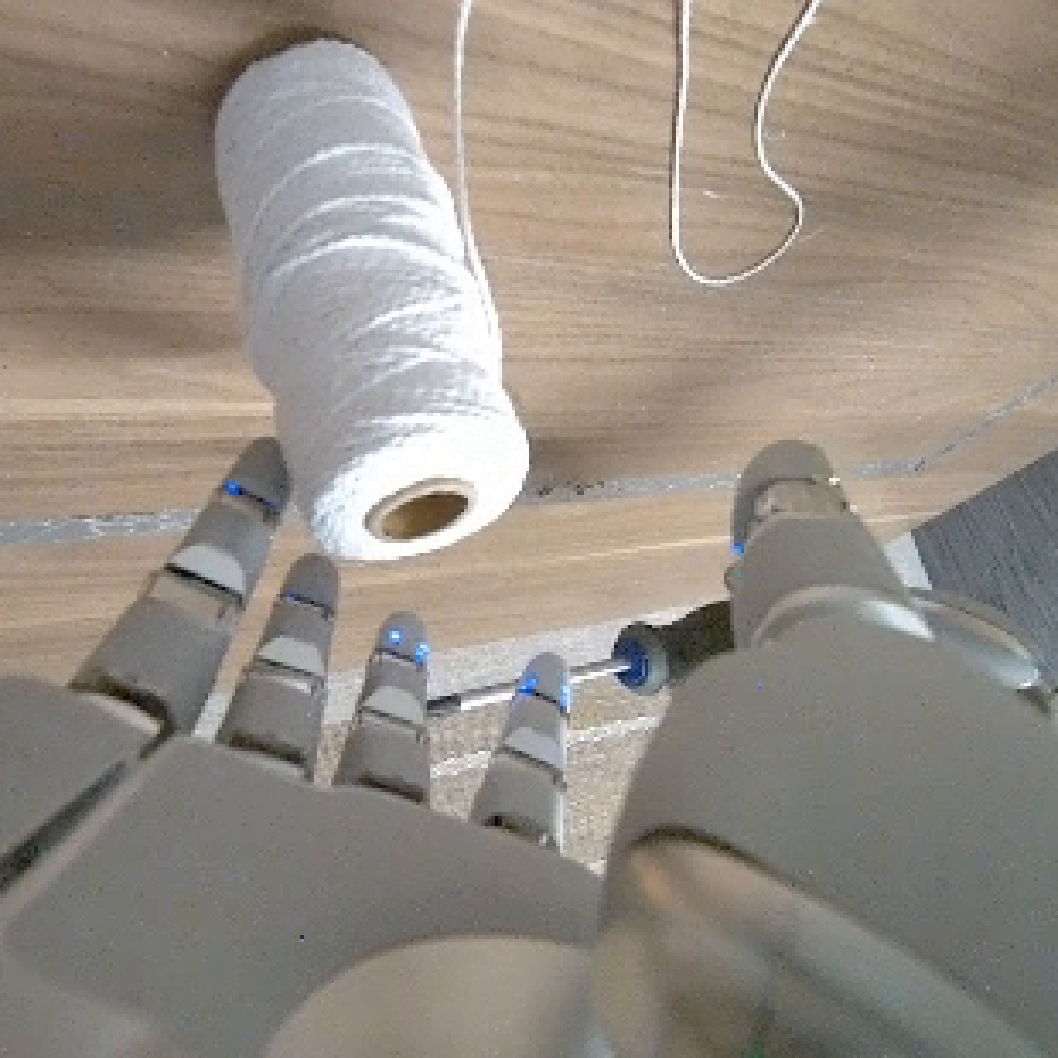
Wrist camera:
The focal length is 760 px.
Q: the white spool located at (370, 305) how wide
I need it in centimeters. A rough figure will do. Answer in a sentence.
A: From the image, the width of the white spool located at (370, 305) is estimated at 5 centimeters.
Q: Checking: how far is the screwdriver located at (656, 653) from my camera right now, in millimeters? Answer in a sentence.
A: The screwdriver located at (656, 653) is at a depth of 334 millimeters.
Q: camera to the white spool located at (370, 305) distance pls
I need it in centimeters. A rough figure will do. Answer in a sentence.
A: The camera is separated from the white spool located at (370, 305) by 15 centimeters.
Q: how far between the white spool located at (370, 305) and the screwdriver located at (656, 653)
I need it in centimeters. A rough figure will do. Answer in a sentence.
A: Measured in 3D, the distance from the white spool located at (370, 305) to the screwdriver located at (656, 653) is 22 centimeters.
